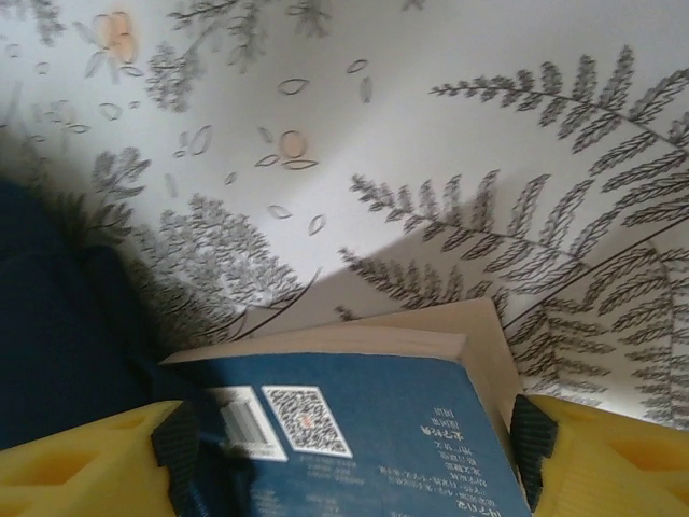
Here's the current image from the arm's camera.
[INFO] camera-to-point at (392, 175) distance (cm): 10.0
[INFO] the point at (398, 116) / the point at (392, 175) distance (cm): 1.3
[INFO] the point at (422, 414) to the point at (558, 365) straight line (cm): 3.4
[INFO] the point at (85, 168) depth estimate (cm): 15.1
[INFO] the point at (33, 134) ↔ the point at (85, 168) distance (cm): 2.9
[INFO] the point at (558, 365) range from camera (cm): 9.8
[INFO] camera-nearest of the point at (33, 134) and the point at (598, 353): point at (598, 353)
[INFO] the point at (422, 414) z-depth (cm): 10.0
